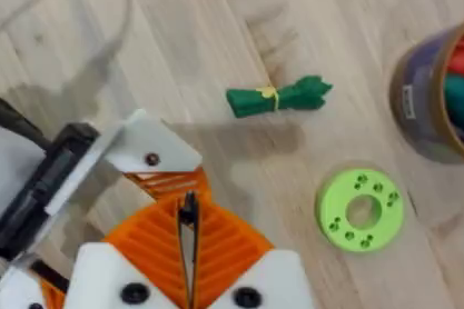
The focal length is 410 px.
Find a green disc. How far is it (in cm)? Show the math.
Position in the image: (357, 183)
Edge pixels: (317, 210), (403, 210)
Size in the image = 403 − 317 = 86 px
Real size ≈ 8.9 cm
Distance from the camera = focal length × real size ÷ size in the image = 410 × 8.9 ÷ 86 = 42.4 cm
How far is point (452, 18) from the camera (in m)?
0.420
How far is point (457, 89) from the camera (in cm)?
35.7
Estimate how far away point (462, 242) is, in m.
0.450
